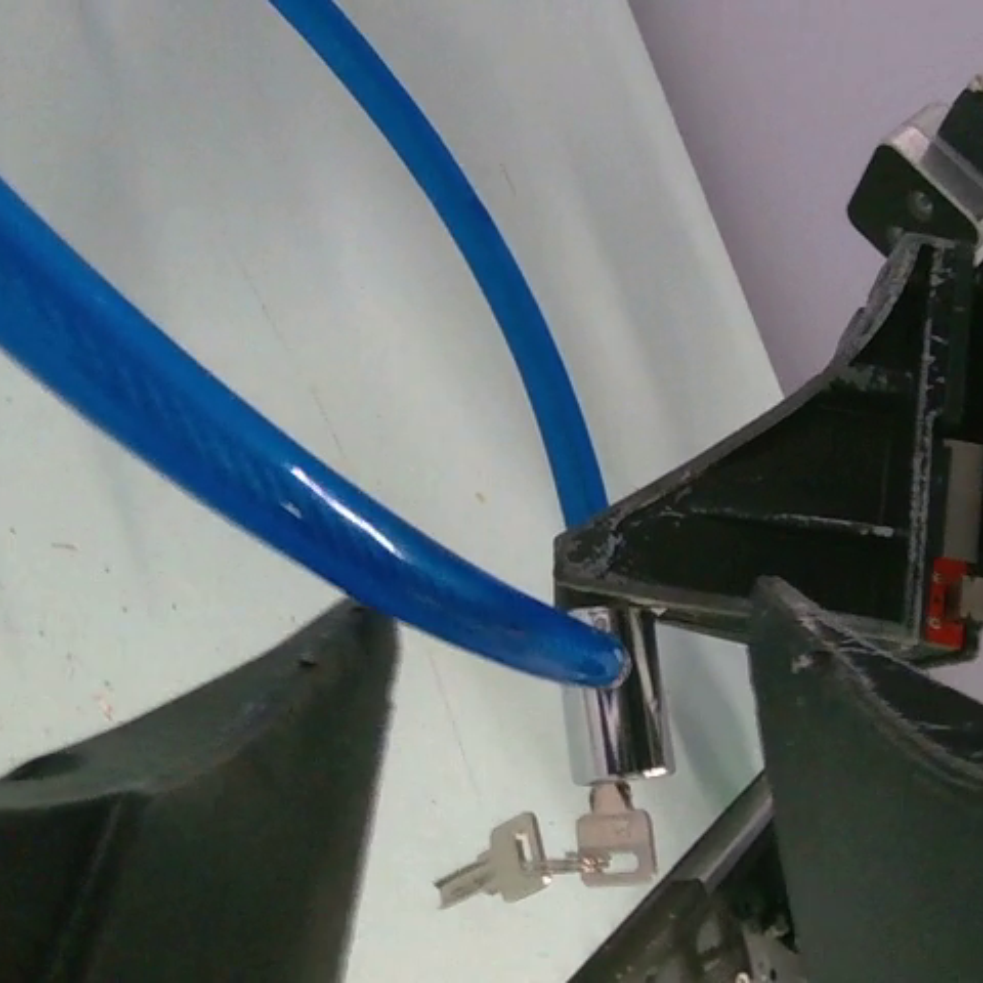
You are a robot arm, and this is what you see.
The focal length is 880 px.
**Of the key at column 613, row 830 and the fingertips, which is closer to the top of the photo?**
The fingertips.

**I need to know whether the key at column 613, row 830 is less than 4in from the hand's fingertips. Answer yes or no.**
Yes.

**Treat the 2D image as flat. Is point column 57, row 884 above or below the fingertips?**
Below.

